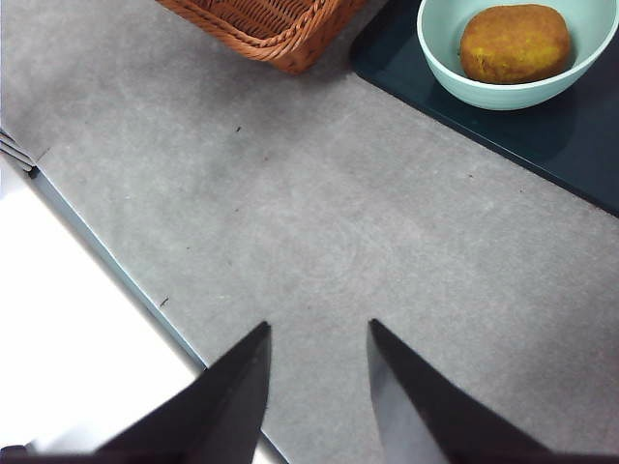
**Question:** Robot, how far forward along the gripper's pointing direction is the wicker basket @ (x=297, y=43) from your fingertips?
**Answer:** 24 centimetres

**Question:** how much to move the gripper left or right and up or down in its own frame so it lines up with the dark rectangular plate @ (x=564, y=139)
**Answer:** 17 centimetres to the right and 2 centimetres up

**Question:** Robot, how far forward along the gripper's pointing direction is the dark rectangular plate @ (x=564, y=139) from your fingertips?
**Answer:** 20 centimetres

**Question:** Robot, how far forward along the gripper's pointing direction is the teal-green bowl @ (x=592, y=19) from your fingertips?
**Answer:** 21 centimetres

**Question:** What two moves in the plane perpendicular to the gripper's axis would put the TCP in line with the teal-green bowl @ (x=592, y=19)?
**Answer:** 18 centimetres to the right and 10 centimetres up

